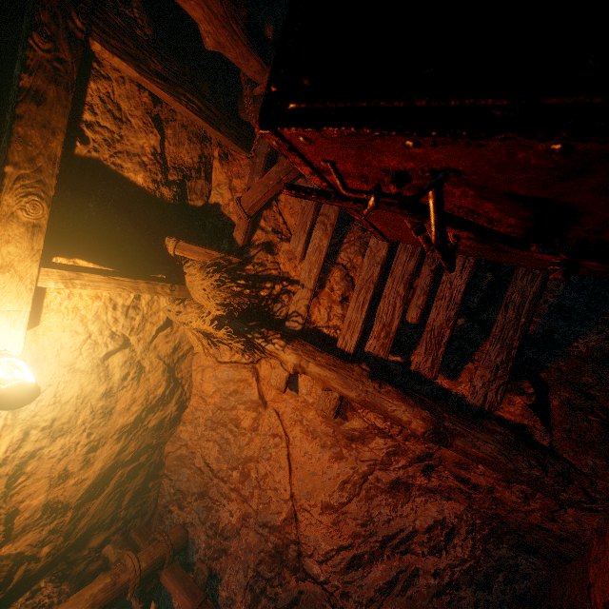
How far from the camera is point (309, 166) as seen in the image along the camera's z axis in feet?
2.59

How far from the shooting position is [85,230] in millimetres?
2818

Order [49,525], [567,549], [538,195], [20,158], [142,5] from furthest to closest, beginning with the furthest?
1. [49,525]
2. [142,5]
3. [567,549]
4. [20,158]
5. [538,195]

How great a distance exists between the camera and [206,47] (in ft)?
8.94

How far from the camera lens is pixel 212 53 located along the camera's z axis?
3.38 metres

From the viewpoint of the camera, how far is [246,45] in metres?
2.81

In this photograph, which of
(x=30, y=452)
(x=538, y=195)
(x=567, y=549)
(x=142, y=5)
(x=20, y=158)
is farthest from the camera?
(x=30, y=452)

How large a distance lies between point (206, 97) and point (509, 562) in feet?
17.8

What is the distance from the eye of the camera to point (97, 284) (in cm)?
276

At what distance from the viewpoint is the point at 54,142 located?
2162mm

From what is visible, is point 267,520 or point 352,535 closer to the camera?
point 352,535

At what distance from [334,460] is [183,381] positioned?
242cm

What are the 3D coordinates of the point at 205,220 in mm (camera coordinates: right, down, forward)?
(-1294, -1096, 3963)

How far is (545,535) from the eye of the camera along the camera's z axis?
2428mm

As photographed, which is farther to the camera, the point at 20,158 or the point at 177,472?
the point at 177,472

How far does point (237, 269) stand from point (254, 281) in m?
0.25

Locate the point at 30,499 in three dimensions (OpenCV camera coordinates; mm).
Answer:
(-2827, 2011, 3146)

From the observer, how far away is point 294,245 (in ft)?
12.1

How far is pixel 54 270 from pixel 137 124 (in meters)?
1.62

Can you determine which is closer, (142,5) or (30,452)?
(142,5)

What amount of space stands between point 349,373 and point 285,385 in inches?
40.5

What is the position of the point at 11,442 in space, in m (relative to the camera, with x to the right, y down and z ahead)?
(-2.78, 1.32, 2.89)

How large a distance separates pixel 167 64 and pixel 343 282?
267 cm
